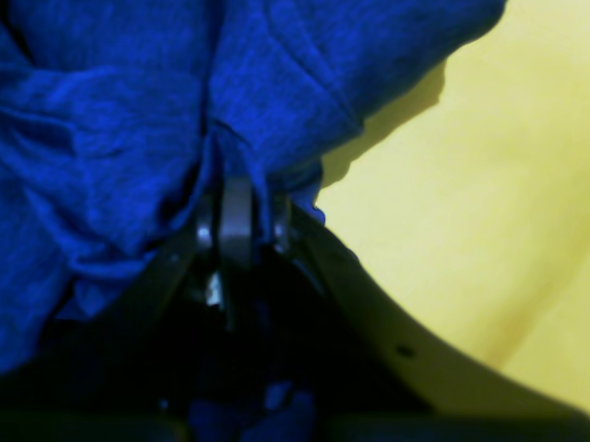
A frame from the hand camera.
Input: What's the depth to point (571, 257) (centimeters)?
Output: 12.7 centimeters.
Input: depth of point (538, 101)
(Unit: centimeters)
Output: 12.9 centimeters.
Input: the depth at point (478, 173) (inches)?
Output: 5.3 inches.
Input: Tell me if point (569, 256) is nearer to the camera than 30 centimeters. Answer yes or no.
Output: Yes.
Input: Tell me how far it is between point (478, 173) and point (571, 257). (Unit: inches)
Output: 1.6 inches.
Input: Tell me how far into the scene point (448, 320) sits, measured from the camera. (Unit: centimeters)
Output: 13.4 centimeters.
